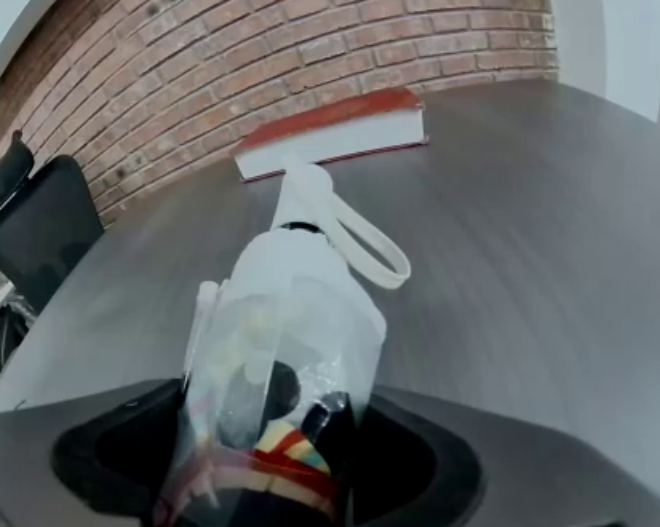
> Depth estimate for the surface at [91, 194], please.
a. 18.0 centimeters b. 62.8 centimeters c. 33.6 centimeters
b
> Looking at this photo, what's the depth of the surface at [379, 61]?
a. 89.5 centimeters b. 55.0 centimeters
b
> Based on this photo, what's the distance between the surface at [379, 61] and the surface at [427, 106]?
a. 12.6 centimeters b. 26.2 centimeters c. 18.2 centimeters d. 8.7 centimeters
b
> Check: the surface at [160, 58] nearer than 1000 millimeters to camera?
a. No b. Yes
b
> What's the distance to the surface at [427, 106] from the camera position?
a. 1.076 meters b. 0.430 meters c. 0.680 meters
b
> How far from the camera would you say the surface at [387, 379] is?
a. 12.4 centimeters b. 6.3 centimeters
a
